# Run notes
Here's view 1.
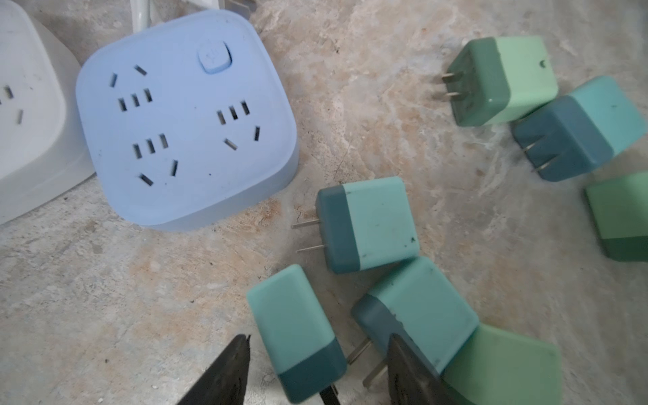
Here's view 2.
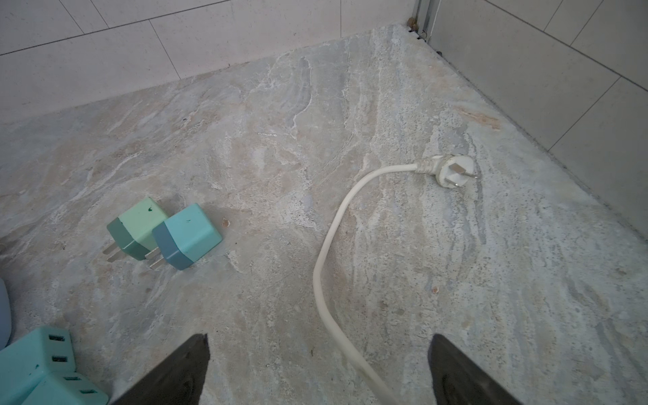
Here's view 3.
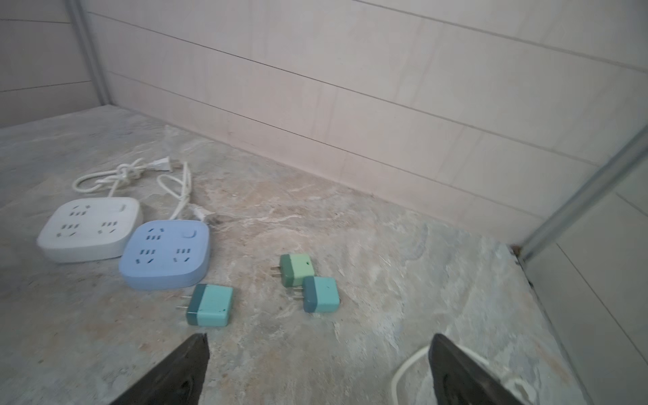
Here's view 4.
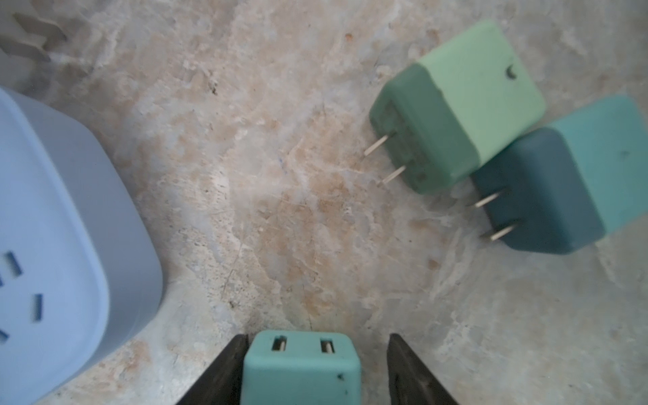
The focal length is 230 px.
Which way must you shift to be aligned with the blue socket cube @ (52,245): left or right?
left
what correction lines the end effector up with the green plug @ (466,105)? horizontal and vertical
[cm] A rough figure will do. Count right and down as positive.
(5, -8)
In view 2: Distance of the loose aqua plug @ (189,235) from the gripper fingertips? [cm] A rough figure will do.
16
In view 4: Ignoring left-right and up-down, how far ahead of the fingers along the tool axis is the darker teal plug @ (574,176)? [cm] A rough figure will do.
1
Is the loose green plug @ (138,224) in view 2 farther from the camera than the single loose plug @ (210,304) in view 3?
no
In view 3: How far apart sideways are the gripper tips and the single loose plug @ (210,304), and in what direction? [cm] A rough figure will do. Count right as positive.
-12
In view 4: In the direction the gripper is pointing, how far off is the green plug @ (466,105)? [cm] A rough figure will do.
2
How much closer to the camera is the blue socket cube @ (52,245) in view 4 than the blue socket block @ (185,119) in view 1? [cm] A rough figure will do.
4
